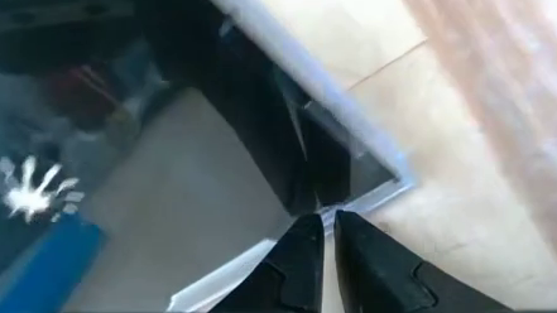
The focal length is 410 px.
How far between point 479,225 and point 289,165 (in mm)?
52

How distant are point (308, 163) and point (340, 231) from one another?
27 millimetres

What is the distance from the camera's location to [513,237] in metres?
0.092

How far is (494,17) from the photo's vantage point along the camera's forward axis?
0.350ft

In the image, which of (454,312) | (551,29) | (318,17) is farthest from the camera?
(318,17)

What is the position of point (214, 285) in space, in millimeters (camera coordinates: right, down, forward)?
(-20, 41, 130)

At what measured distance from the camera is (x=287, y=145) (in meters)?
0.119

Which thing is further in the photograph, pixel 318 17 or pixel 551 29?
pixel 318 17

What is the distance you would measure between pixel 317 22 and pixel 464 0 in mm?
48

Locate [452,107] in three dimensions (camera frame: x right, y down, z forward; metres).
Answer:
(0.046, -0.013, 0.107)

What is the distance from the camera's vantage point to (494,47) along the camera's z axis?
0.344 feet

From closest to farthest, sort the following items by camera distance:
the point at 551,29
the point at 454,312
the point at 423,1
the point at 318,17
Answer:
the point at 454,312 → the point at 551,29 → the point at 423,1 → the point at 318,17

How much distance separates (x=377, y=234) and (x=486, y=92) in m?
0.048

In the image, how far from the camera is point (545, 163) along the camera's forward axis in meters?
0.092

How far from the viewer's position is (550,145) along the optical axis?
9.2 centimetres

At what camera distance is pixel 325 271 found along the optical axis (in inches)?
4.52

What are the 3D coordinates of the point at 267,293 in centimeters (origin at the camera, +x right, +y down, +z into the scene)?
(-0.2, 2.1, 6.4)

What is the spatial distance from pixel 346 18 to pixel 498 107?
58mm

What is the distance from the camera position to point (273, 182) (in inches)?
4.80

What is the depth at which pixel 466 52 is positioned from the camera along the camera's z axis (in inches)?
4.28

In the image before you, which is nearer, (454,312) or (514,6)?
(454,312)

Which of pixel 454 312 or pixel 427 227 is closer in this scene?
pixel 454 312
